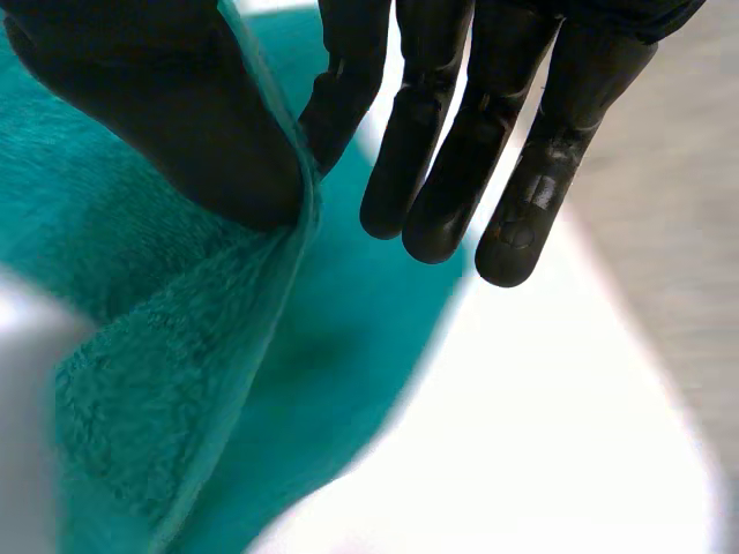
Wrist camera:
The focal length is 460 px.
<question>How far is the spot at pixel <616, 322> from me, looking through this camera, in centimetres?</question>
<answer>60.7 cm</answer>
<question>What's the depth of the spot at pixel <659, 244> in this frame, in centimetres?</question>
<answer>56.8 cm</answer>
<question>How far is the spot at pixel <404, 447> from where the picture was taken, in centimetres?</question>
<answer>27.7 cm</answer>
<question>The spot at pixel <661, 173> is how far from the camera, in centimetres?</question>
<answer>54.8 cm</answer>
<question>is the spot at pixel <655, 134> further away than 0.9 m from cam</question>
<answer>no</answer>
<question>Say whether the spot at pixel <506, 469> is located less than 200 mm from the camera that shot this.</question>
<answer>no</answer>
